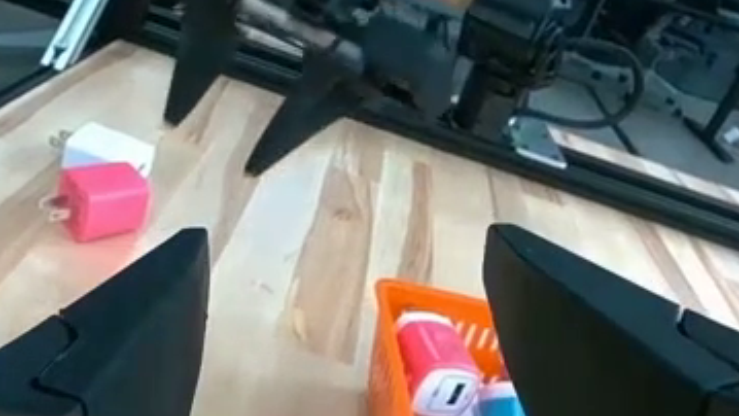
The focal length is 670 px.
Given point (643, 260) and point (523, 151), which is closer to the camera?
point (643, 260)

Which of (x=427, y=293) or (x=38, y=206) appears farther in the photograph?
(x=38, y=206)

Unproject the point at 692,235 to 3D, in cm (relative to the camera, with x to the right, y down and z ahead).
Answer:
(30.1, 2.4, 66.9)

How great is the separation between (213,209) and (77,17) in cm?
24.3

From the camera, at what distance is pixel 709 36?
385.6cm

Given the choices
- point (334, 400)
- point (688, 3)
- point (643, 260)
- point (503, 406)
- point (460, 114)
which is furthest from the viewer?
point (688, 3)

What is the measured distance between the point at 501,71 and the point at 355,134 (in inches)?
5.61

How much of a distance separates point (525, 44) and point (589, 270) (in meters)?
0.522

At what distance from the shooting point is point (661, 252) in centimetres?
61.2

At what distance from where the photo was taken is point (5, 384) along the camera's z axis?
5.9cm

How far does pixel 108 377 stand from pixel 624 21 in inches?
165.36

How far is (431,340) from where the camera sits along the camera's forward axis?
29.6cm

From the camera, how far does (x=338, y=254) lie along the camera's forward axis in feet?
1.435

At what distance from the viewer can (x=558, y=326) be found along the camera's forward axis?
0.283 ft

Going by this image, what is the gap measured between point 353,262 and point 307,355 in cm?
9.8

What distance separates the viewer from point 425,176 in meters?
0.588

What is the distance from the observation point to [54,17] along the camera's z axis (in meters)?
0.620

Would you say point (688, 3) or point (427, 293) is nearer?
point (427, 293)

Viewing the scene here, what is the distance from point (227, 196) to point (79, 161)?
0.100 metres

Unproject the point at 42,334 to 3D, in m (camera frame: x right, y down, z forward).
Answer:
(-0.034, 0.013, 0.069)

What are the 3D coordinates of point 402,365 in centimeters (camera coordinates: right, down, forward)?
(1.3, 6.4, 28.6)

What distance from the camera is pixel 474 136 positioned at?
25.55 inches

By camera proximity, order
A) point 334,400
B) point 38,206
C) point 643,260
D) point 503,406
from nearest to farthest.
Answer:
point 503,406, point 334,400, point 38,206, point 643,260
